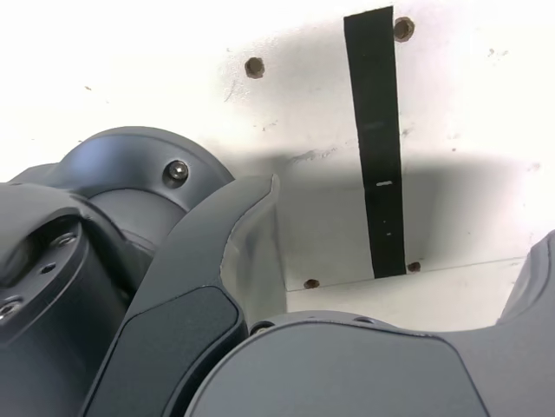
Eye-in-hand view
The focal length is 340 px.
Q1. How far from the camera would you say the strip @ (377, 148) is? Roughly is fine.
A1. 17 centimeters

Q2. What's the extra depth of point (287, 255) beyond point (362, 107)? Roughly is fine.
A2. 5 centimeters

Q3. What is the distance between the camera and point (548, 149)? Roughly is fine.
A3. 17 centimeters

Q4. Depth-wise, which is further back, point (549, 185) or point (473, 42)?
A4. point (549, 185)

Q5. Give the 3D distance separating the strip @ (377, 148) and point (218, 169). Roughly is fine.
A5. 8 centimeters

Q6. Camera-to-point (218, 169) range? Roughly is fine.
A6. 17 centimeters

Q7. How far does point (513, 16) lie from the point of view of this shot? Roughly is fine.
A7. 14 centimeters

